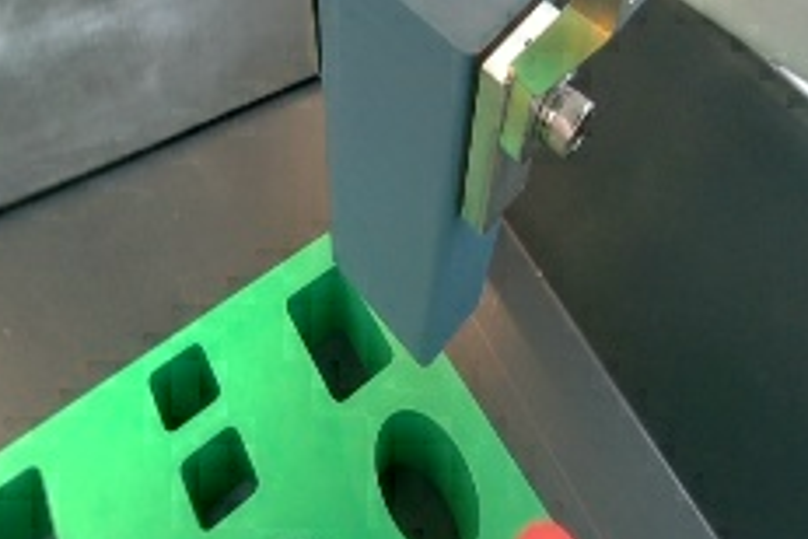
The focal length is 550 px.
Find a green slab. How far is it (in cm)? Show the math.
Pixel: (131, 477)
Opposite edges: (1, 453), (505, 453)
Size in the image = 505 − 1 = 504 px
Real size ≈ 22.2 cm
Distance from the camera = focal length × real size ÷ size in the image = 550 × 22.2 ÷ 504 = 24.2 cm
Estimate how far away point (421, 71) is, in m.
0.120
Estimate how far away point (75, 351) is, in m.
0.316
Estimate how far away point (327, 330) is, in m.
0.321
